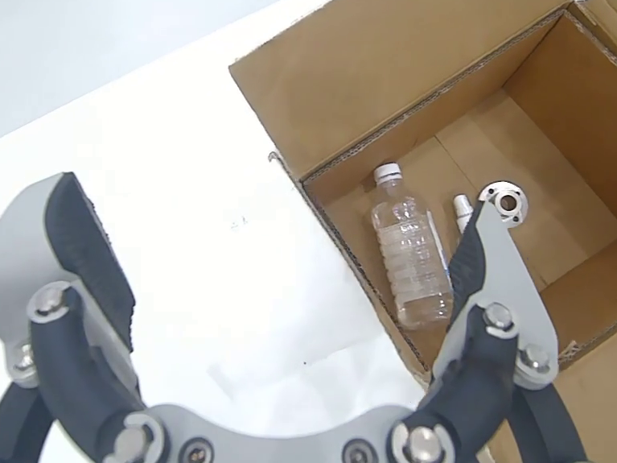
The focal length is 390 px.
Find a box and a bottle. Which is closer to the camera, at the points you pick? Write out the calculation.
Box: at (391, 79), depth ≈ 31.0 cm
Bottle: at (412, 259), depth ≈ 41.2 cm
Compare the depths: 31.0 < 41.2
Closer to the camera: box
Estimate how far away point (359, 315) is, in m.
0.46
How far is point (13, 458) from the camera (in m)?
0.07
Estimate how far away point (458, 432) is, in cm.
6.4
